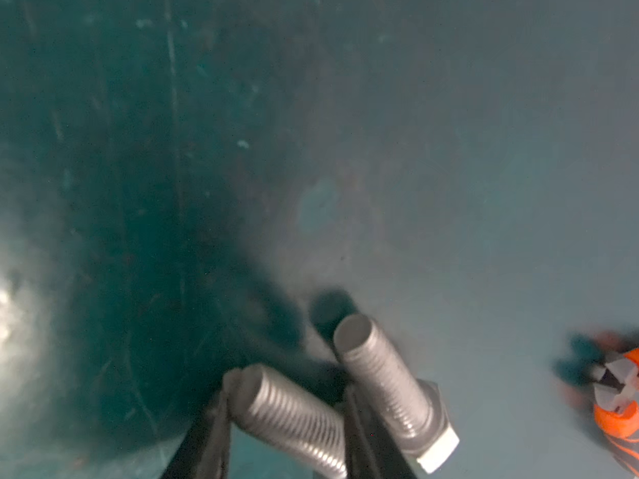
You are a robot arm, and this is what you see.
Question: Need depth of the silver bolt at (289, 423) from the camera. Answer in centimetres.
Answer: About 9.1 centimeters

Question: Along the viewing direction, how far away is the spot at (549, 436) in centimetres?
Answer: About 22.4 centimeters

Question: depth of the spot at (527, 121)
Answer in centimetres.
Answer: About 12.4 centimeters

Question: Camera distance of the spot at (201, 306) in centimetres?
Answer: About 8.7 centimeters

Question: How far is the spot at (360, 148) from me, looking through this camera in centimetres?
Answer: About 9.5 centimeters

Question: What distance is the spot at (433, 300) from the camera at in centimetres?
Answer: About 13.2 centimeters

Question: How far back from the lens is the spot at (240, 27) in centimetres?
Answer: About 7.0 centimeters

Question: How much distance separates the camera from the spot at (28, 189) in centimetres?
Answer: About 6.1 centimeters

